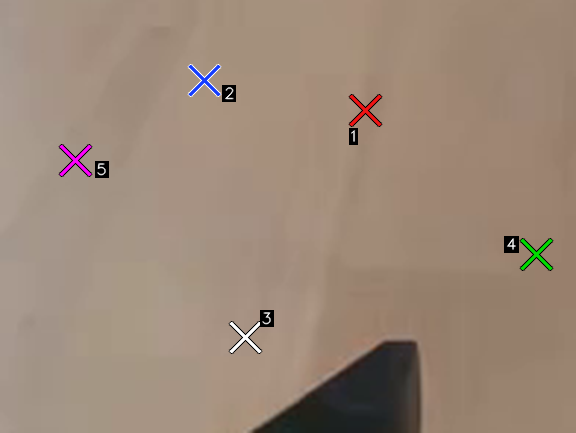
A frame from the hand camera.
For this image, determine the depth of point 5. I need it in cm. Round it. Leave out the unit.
21

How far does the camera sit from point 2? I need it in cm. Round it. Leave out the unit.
22

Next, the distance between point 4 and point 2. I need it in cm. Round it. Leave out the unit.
9

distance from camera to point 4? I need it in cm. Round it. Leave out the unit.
17

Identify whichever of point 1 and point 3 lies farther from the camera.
point 1

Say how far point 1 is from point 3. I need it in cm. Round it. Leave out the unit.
6

